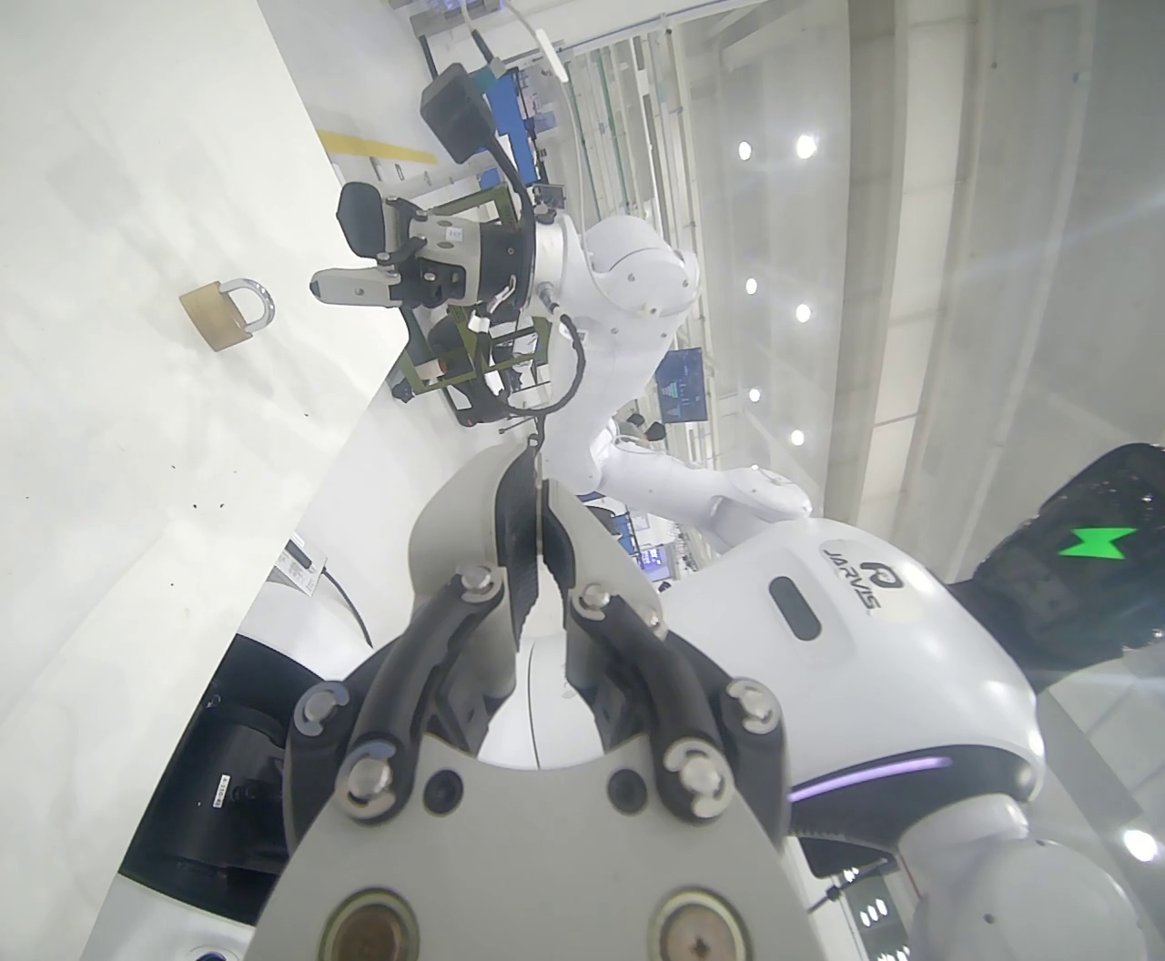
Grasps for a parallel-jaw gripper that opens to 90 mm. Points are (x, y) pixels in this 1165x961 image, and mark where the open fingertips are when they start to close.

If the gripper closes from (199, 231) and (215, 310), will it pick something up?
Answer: No

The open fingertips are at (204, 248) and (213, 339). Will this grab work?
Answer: No

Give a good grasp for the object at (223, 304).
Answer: [[226, 272], [242, 349]]

